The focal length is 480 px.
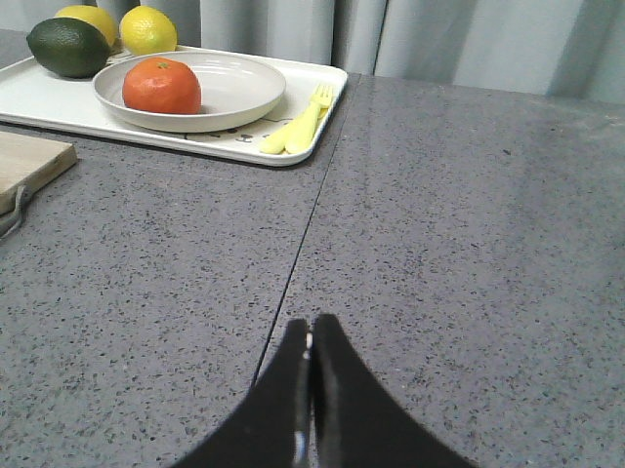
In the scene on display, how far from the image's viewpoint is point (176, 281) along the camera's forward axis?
0.31 m

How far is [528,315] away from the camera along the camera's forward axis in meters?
0.30

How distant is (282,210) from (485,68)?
1.406ft

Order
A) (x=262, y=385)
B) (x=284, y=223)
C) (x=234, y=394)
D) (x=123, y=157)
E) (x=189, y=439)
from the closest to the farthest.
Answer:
(x=262, y=385), (x=189, y=439), (x=234, y=394), (x=284, y=223), (x=123, y=157)

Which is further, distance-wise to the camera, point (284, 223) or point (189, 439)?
point (284, 223)

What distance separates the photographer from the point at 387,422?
70 mm

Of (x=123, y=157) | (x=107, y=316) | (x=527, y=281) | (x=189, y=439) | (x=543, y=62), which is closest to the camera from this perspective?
(x=189, y=439)

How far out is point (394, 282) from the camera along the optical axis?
0.32 meters

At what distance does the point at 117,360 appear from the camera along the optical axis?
10.05 inches

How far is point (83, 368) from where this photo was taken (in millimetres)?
250

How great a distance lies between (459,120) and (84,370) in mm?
462

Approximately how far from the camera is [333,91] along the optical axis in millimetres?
582

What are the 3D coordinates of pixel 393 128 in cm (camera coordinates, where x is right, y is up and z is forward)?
(9.1, 10.3, 52.4)

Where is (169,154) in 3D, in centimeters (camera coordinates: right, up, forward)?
(-12.9, 6.3, 44.4)

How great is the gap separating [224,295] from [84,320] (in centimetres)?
7.9

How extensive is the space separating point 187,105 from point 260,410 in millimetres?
422

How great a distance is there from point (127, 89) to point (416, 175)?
279mm

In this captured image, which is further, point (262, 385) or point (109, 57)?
point (109, 57)

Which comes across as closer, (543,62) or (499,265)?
(499,265)

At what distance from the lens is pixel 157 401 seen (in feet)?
0.78

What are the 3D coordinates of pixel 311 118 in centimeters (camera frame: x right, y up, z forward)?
(0.2, 10.8, 49.6)

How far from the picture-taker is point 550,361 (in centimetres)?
27.3
